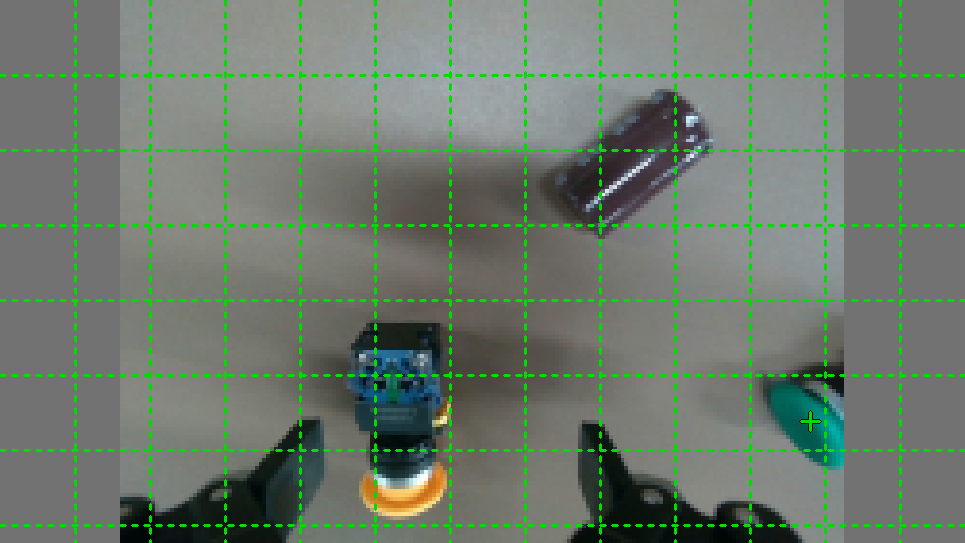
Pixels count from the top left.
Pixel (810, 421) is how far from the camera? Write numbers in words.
Eighteen centimetres.
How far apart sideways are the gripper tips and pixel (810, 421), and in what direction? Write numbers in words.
Right: fifteen centimetres.
